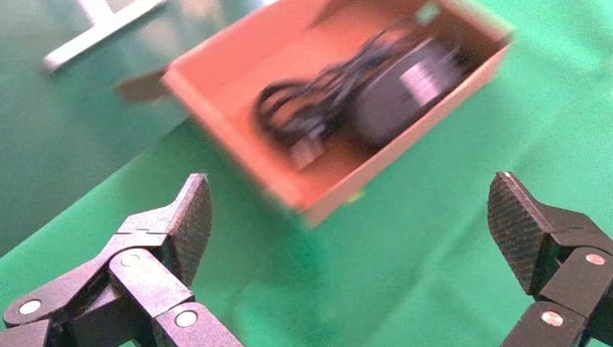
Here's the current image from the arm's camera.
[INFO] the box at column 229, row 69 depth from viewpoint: 15.6 inches
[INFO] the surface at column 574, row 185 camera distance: 13.3 inches
